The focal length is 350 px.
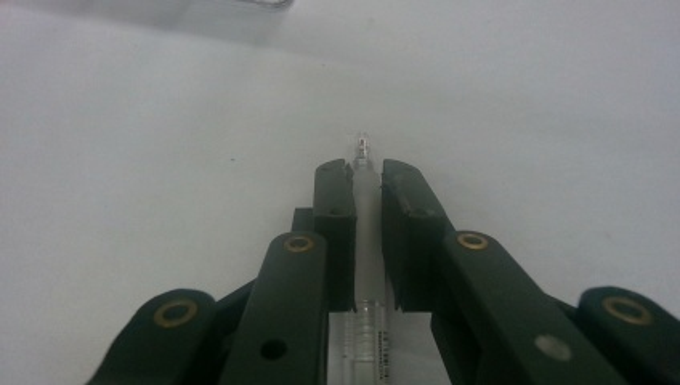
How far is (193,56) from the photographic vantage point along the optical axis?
0.139 m

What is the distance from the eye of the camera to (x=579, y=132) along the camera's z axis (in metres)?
0.124

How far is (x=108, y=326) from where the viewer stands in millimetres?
97

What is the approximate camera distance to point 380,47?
0.462ft

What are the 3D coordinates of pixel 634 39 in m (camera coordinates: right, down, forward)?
(0.122, -0.063, 0.143)

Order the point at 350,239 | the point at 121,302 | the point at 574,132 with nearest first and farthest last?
1. the point at 350,239
2. the point at 121,302
3. the point at 574,132

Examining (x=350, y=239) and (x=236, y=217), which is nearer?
(x=350, y=239)

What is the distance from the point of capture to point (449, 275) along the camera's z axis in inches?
2.71

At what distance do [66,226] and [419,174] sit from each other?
11.0cm

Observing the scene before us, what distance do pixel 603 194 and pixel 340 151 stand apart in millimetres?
88

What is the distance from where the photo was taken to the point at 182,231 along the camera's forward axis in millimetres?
108

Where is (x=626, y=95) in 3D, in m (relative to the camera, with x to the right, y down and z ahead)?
(0.109, -0.037, 0.131)

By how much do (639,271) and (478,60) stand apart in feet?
0.297

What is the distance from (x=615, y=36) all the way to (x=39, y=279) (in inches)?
8.91

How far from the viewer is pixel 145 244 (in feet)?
0.349

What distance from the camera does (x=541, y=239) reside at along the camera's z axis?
0.352 feet

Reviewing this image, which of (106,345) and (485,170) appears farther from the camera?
(485,170)
